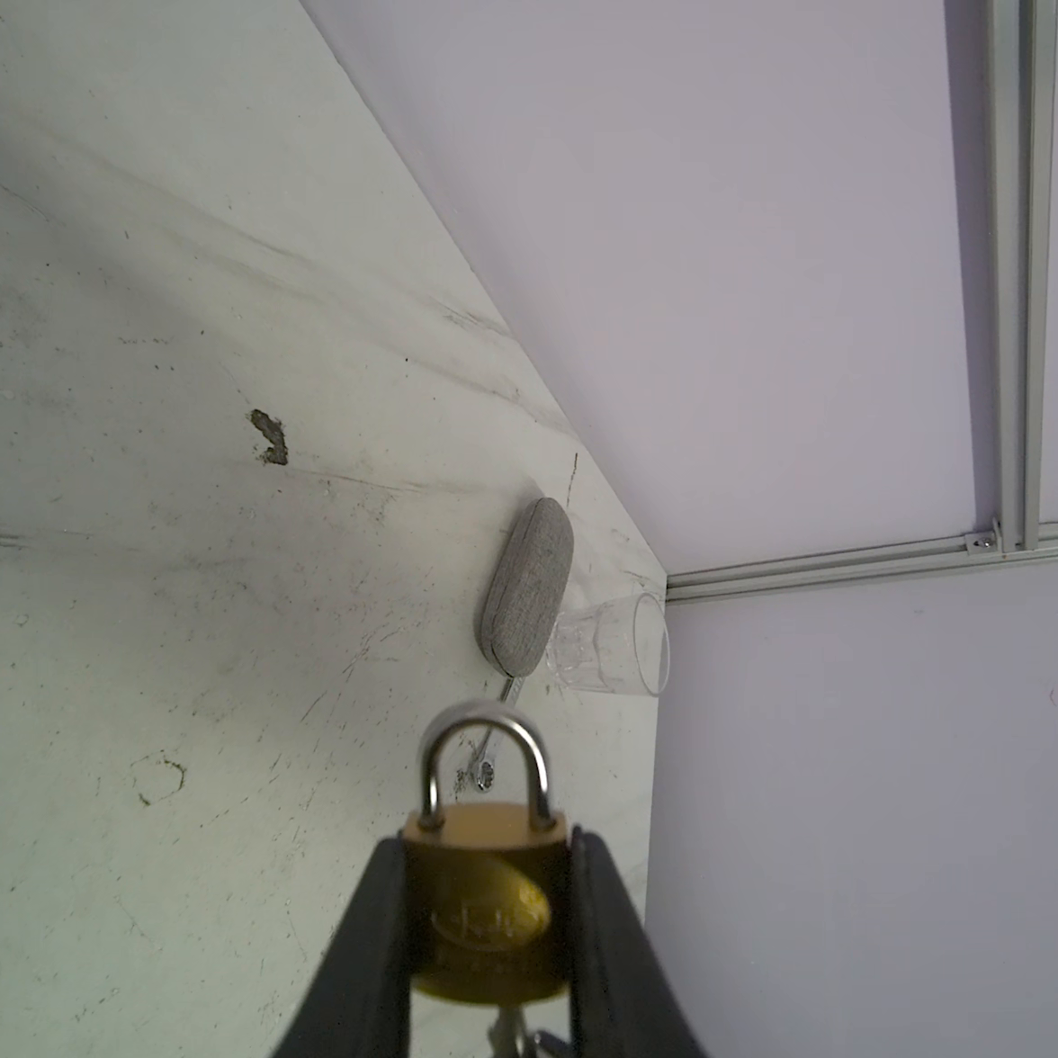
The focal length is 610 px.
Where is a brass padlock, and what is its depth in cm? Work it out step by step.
Pixel: (486, 852)
Endpoints: (407, 852), (568, 852)
Size in the image = 568 − 407 = 161 px
Actual size ≈ 2.3 cm
Distance from the camera = focal length × actual size ÷ size in the image = 610 × 2.3 ÷ 161 = 8.7 cm
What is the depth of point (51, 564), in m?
0.246
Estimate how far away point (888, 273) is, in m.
0.496
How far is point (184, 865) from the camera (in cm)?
27.0
